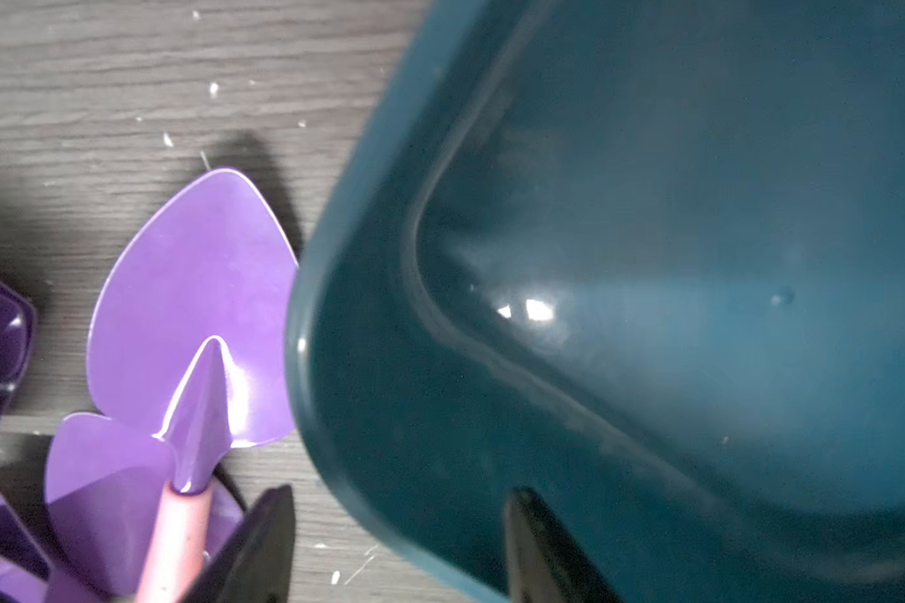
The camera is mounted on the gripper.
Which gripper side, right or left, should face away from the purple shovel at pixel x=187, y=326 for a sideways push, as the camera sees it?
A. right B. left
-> A. right
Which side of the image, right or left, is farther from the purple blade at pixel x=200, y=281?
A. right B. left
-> A. right
